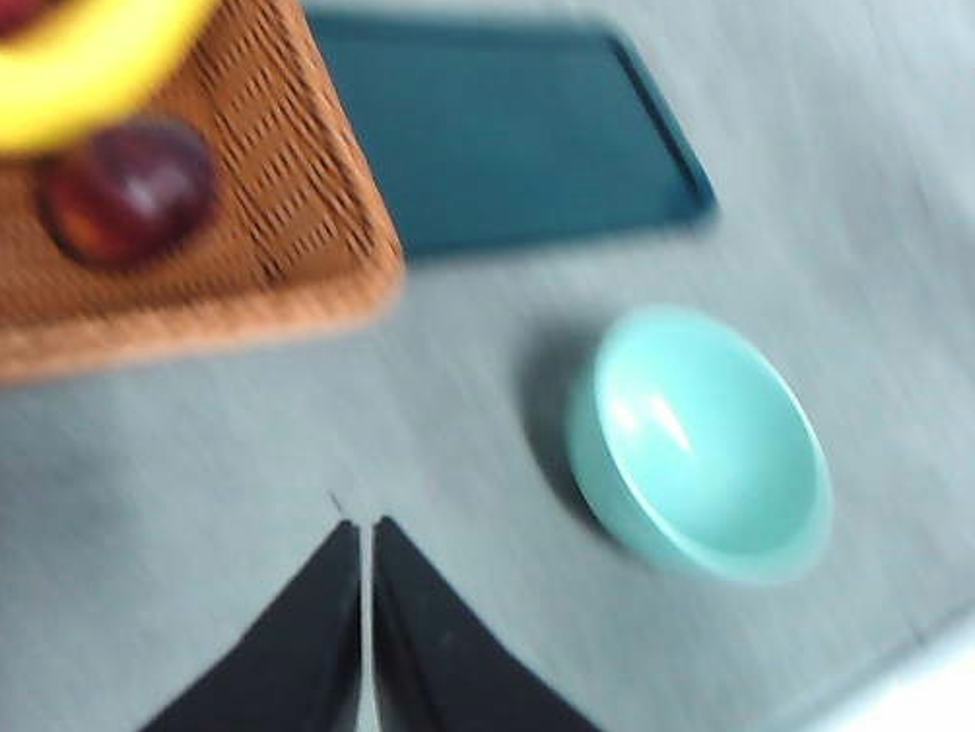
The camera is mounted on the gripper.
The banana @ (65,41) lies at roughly 345 mm from the camera.
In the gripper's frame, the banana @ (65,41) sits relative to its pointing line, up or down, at 57 mm up.
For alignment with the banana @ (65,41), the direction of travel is left.
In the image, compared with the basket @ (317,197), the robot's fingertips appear lower.
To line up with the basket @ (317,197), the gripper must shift left.
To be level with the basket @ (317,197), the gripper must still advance 259 mm.
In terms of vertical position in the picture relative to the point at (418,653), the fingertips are further up.
